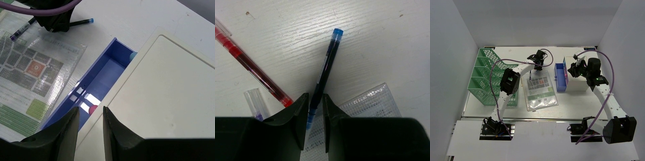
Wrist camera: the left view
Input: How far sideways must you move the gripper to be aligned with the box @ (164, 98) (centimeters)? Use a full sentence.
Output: Compared with the fingertips, the box @ (164, 98) sits off to the side by 9.1 centimeters right.
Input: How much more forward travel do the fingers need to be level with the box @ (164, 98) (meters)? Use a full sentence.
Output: Moving straight along its axis, the tool tip reaches the level of the box @ (164, 98) after 0.045 meters.
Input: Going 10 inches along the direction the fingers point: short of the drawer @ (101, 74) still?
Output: no
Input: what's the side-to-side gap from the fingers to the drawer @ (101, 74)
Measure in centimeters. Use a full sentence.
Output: Measured left/right from the fingertips, the drawer @ (101, 74) sits 1.5 centimeters right.
